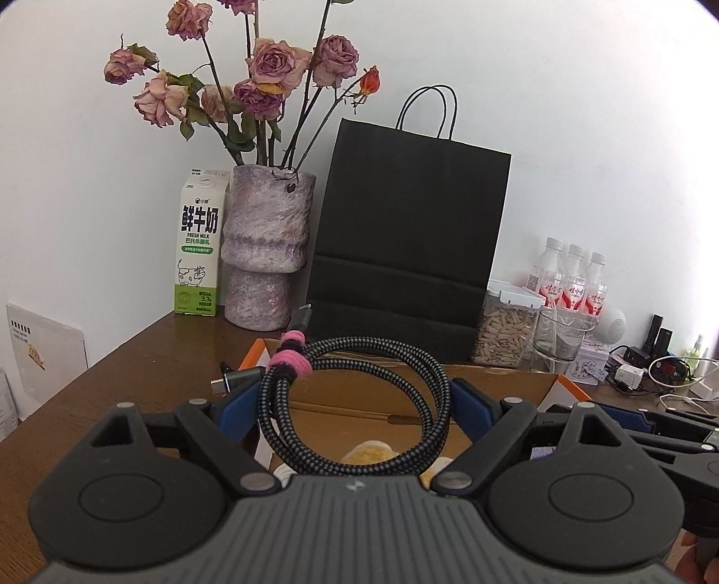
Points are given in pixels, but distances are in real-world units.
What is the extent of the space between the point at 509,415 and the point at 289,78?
39.6 centimetres

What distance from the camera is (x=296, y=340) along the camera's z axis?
16.1 cm

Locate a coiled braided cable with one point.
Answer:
(355,404)

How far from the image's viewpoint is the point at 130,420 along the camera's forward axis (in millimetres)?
75

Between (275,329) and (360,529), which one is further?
(275,329)

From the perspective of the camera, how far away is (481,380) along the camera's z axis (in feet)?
1.049

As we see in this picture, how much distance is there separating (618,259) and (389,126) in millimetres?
549

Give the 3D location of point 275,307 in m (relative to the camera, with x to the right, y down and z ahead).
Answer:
(-0.121, 0.009, 0.492)

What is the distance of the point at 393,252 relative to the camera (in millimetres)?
456

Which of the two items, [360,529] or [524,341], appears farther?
[524,341]

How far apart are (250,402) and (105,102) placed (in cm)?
77.6

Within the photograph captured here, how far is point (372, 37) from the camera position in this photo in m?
0.461

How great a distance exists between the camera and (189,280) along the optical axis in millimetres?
480

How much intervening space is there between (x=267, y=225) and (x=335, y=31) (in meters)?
0.389

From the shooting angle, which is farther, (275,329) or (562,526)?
(275,329)

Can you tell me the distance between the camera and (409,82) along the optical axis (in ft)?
1.593

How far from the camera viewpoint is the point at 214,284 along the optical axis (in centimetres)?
49.2

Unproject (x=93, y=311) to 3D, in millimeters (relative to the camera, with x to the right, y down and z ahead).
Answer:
(-606, 26, 600)

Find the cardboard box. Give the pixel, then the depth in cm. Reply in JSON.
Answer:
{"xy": [508, 387], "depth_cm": 32.4}
